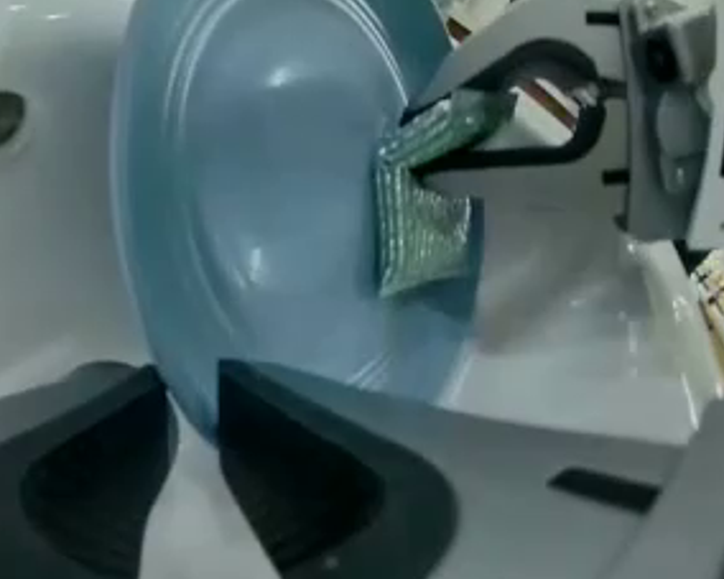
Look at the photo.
Q: What is the Euclidean distance between the surface at (465, 95) and the scrubber at (427, 200)? Round it.
A: Roughly 0.06 metres in a straight line.
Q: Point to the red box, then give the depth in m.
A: I can't answer that: there isn't a red box in the photo.
Q: Tell me how far into the scene the surface at (442, 266) sits, measured from the camera. Round it.
A: Around 0.24 metres.
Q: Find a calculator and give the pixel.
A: I can't answer that: there isn't a calculator in the photo.
Q: What's the range from the camera to the surface at (217, 110)? Round it.
A: It's roughly 0.11 metres from the lens.
